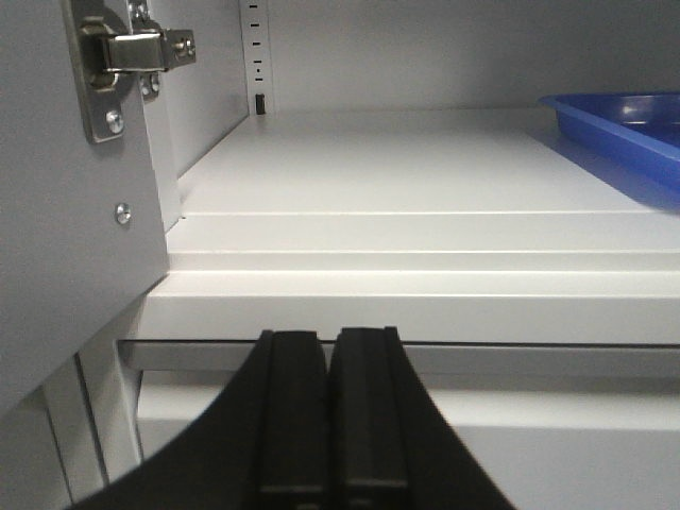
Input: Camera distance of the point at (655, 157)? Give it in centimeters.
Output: About 31.5 cm from the camera.
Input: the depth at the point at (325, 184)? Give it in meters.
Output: Around 0.374 m.
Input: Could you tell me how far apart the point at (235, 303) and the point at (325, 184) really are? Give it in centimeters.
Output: Best guess: 15.4 cm.
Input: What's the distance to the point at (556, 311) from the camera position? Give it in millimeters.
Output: Estimated at 230 mm.
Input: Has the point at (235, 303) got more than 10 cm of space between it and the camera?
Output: Yes.
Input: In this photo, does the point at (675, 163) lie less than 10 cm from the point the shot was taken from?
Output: No.
